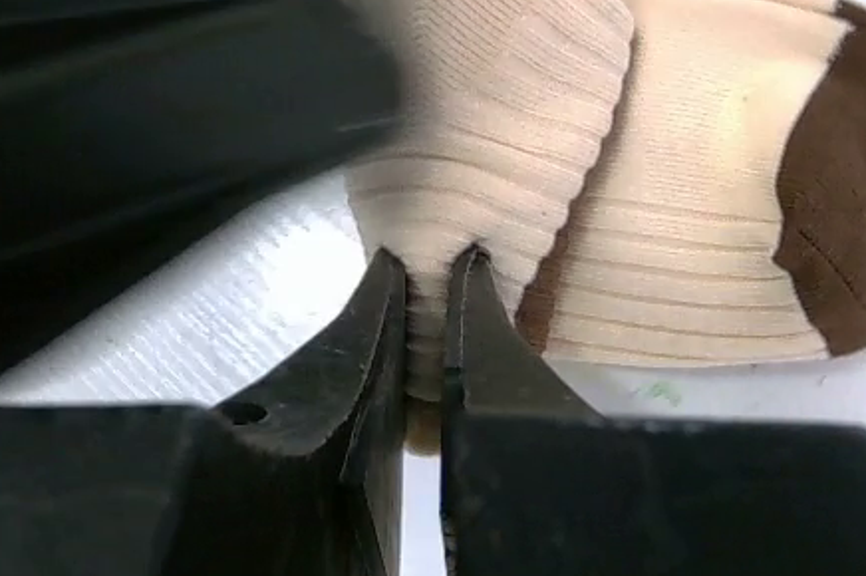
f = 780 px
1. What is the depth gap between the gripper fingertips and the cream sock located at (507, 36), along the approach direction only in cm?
2.2cm
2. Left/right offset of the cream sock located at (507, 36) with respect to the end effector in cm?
Right: 1.3cm
